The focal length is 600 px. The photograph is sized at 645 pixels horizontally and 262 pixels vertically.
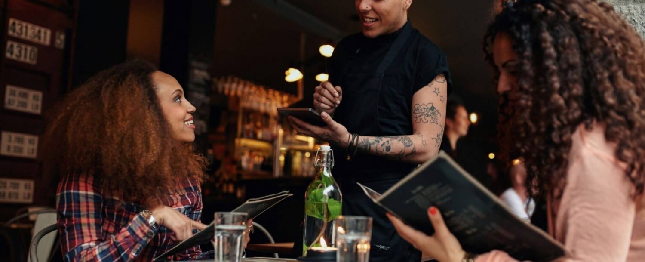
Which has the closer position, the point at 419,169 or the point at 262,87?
the point at 419,169

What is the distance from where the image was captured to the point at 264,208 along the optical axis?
1.75 m

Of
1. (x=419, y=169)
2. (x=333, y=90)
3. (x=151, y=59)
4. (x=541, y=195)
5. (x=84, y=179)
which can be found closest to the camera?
(x=419, y=169)

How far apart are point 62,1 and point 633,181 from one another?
608cm

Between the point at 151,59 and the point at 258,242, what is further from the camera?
the point at 151,59

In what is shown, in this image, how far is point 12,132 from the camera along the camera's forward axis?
18.9ft

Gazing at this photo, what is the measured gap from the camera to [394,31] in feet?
7.81

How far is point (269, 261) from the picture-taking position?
1.76 meters

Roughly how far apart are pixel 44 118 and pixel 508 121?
5.19ft

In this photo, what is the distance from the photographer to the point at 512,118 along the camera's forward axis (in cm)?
167

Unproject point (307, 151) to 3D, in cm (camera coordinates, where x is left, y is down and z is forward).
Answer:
(23, 32, 954)

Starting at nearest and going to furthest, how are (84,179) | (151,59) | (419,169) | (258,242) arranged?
(419,169), (84,179), (258,242), (151,59)

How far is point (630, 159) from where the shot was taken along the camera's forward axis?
1157 millimetres

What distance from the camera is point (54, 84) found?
19.8 feet

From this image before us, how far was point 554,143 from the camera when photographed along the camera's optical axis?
4.14 ft

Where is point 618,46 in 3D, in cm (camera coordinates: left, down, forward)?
(-62, -18, 127)

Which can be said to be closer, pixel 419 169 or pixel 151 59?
pixel 419 169

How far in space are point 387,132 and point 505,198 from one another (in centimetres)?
345

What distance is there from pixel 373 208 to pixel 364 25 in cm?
72

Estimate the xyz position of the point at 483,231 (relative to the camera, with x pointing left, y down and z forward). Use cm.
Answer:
(-32, 20, 119)

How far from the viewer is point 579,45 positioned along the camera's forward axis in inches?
50.3

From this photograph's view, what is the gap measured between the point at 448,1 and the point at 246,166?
4.09m

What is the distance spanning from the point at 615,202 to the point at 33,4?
19.6 ft
